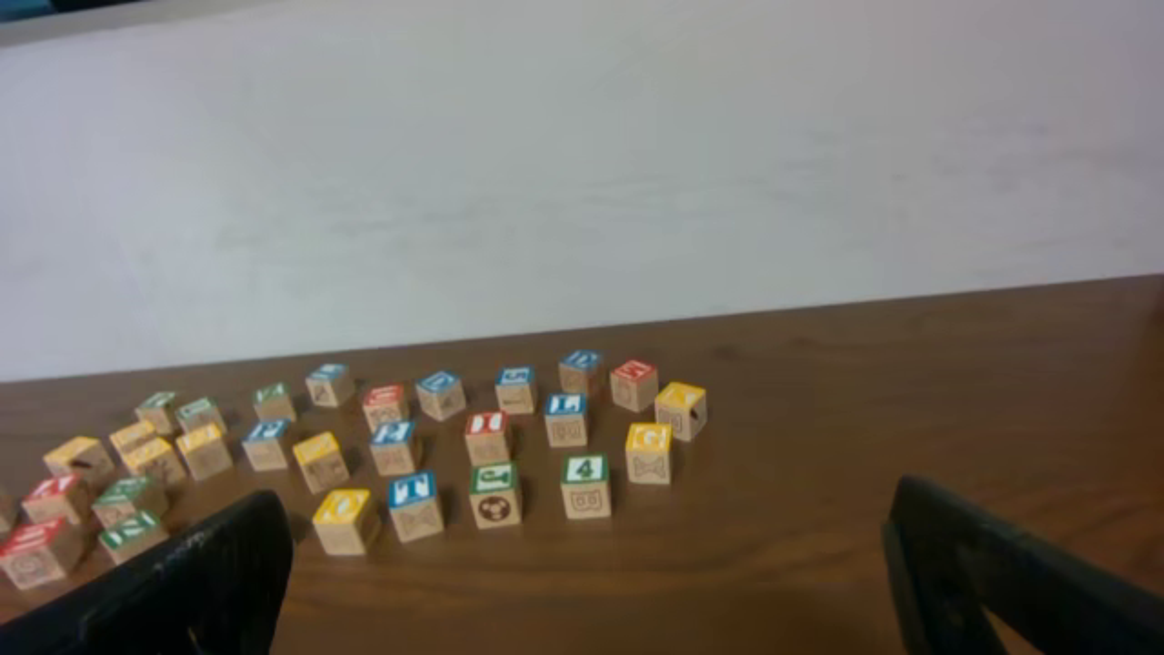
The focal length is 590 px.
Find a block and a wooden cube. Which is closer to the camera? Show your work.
Block: at (346, 521), depth ~ 37.5 cm
Wooden cube: at (681, 403), depth ~ 44.6 cm
Depths: 37.5 < 44.6
Closer: block
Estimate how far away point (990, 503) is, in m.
0.360
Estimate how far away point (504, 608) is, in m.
0.336
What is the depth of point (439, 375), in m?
0.532
